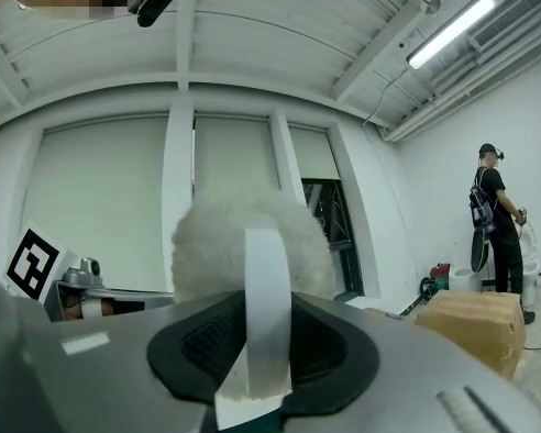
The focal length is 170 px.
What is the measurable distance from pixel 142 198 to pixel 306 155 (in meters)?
1.692

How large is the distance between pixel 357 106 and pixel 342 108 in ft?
1.101

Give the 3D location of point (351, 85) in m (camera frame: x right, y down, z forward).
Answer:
(0.895, -1.443, 1.436)

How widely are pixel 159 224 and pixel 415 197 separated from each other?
342.0cm

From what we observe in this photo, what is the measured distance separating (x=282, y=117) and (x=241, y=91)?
0.508 meters

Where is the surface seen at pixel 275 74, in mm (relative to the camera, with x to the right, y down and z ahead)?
(58, -1508, 1434)

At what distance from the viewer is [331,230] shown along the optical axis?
2.068 meters

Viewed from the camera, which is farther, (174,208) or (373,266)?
(373,266)

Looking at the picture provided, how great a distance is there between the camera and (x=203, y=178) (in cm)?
135.0

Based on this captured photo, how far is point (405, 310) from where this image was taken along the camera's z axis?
1.609m

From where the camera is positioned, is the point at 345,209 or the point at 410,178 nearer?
the point at 345,209

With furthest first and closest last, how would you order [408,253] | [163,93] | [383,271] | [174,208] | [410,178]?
[410,178], [408,253], [383,271], [163,93], [174,208]

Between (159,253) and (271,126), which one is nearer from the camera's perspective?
(159,253)

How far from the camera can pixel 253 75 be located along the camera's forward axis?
1352 mm

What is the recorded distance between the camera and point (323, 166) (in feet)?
6.190

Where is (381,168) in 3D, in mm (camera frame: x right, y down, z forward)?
(1528, -657, 2005)

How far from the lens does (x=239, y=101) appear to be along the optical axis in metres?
1.447

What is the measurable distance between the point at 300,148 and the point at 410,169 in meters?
2.032

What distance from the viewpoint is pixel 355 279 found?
179.0cm

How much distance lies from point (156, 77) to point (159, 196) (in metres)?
1.106

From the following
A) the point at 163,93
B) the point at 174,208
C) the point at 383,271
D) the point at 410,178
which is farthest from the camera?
the point at 410,178

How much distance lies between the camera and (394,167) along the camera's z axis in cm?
218.1

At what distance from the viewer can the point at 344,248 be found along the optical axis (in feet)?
5.964
